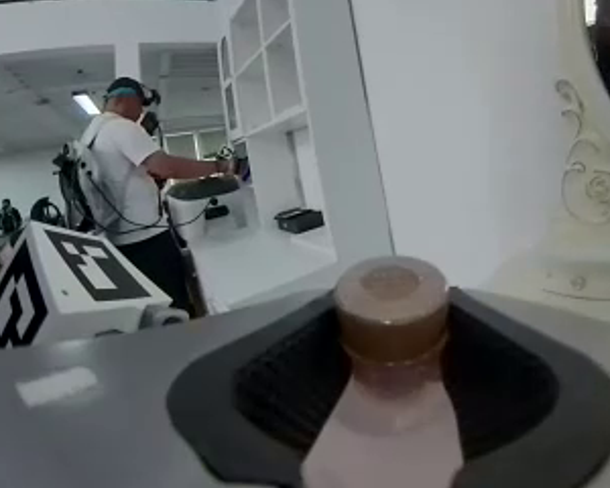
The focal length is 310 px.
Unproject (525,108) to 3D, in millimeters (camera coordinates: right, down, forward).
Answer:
(461, -263, 490)

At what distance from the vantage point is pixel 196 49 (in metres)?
2.704

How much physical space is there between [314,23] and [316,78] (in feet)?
0.648

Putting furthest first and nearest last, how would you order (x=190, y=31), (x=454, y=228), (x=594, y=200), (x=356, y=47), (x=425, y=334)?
(x=190, y=31) → (x=356, y=47) → (x=454, y=228) → (x=594, y=200) → (x=425, y=334)

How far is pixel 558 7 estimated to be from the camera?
0.315 metres

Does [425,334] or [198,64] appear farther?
[198,64]

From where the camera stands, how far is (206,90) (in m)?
3.477

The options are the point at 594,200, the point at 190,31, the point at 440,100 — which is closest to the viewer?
the point at 594,200

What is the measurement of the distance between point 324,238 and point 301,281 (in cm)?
30.1

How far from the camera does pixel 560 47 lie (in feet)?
1.159

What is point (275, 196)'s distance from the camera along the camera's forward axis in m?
1.593

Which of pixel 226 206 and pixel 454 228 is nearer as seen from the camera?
pixel 454 228

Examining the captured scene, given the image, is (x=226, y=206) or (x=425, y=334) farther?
(x=226, y=206)

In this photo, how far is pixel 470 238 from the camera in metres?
0.779

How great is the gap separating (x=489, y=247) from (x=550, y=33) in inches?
21.75

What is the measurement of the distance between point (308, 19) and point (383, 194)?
66.6cm

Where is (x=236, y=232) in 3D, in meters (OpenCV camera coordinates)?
(-0.398, -0.057, 1.894)

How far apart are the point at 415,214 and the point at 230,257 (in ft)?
2.720

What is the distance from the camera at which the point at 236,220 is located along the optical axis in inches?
84.44

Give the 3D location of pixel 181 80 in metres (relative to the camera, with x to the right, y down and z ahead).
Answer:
(-1.576, -1.815, 3.370)

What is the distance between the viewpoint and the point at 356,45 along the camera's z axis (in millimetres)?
925

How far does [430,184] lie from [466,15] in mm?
494

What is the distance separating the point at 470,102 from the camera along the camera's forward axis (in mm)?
612
